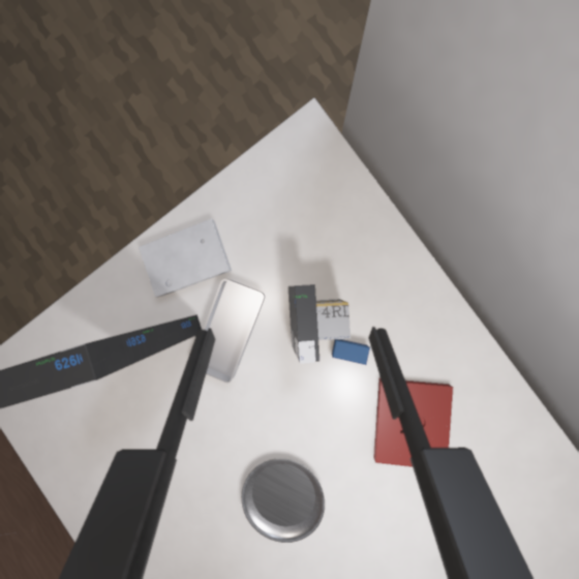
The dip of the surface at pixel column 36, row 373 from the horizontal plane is 0 degrees.
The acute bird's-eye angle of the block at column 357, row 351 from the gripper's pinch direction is 12 degrees.
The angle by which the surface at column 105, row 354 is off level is 90 degrees.
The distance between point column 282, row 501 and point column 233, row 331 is 28.7 cm.
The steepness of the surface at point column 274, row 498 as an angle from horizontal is 0 degrees.
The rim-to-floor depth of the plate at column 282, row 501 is 1.0 cm.
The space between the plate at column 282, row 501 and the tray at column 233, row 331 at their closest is 13.9 cm.
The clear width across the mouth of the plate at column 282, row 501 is 13.0 cm.
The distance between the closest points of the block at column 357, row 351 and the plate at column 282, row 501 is 17.5 cm.
